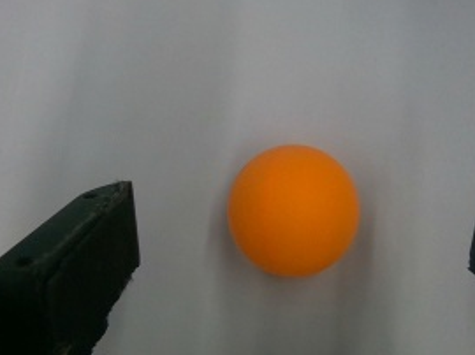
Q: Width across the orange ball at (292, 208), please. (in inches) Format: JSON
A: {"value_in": 1.5}
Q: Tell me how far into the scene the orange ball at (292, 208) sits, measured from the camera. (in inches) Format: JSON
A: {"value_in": 4.0}
